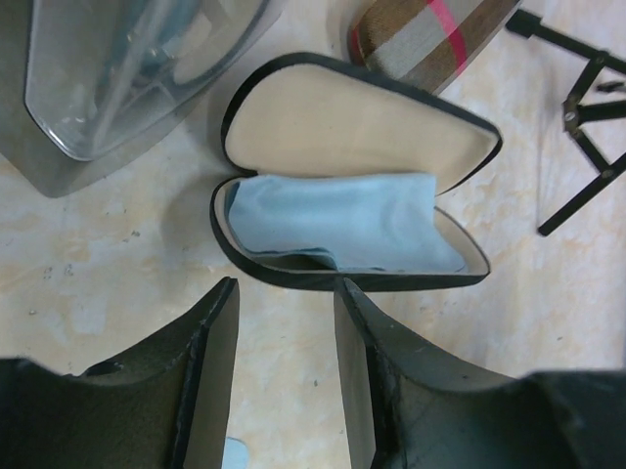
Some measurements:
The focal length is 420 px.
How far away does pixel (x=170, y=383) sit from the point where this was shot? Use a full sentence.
By my estimate, pixel (x=170, y=383) is 6.1 centimetres from the camera.
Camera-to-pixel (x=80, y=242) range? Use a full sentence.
The photo places pixel (x=80, y=242) at a depth of 15.6 centimetres.
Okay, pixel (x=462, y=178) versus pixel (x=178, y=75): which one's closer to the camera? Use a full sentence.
Of pixel (x=462, y=178) and pixel (x=178, y=75), the lower depth value goes to pixel (x=178, y=75).
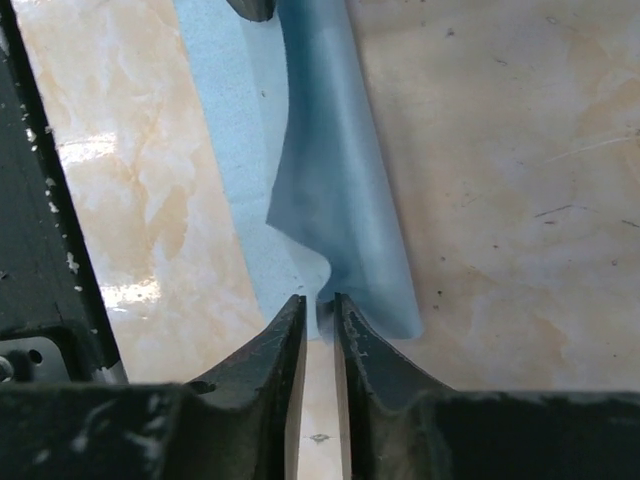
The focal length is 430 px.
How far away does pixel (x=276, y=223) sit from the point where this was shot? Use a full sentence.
By my estimate, pixel (x=276, y=223) is 15.3 centimetres from the camera.
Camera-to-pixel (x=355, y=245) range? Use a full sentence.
The photo places pixel (x=355, y=245) at a depth of 15.0 centimetres.
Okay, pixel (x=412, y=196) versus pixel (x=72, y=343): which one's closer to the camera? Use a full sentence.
Of pixel (x=412, y=196) and pixel (x=72, y=343), the lower depth value goes to pixel (x=412, y=196).
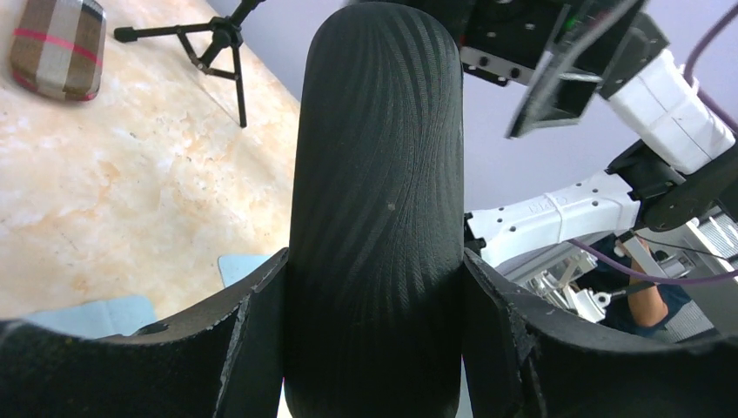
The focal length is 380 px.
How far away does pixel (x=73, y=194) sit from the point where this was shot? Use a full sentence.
By my estimate, pixel (x=73, y=194) is 29.0 centimetres from the camera.
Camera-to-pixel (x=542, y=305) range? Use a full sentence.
The photo places pixel (x=542, y=305) at a depth of 8.9 centimetres.
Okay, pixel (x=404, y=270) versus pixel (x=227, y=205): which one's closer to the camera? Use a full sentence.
Of pixel (x=404, y=270) and pixel (x=227, y=205), the lower depth value goes to pixel (x=404, y=270).
